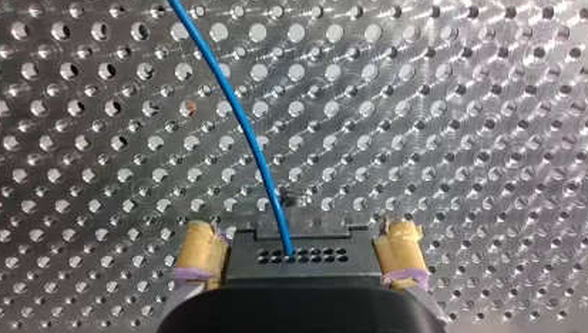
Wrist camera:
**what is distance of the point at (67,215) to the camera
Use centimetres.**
25.8 centimetres or so.

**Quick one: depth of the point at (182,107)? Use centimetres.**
About 23.6 centimetres from the camera.

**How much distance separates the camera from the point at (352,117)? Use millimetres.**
240 millimetres.

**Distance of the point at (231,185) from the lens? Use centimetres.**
Roughly 25.3 centimetres.

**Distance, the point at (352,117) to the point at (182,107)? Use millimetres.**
94 millimetres or so.

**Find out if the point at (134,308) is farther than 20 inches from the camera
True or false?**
False.

